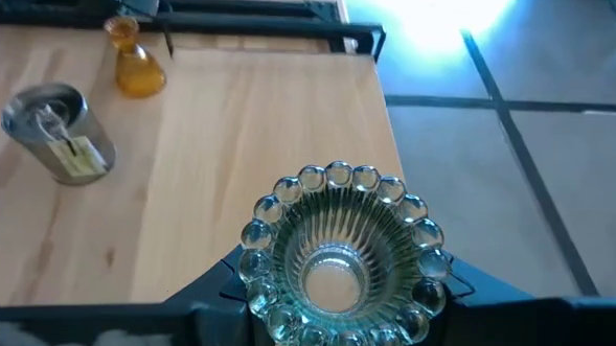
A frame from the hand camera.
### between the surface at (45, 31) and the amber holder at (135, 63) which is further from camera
surface at (45, 31)

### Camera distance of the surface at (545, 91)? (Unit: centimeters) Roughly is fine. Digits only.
186

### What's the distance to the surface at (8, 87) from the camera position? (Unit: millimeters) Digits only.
447

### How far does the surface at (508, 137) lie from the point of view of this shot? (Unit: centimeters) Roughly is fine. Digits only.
164

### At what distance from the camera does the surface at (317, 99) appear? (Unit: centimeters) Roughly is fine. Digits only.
51

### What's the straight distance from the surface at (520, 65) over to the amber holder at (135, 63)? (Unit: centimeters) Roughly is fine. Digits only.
214

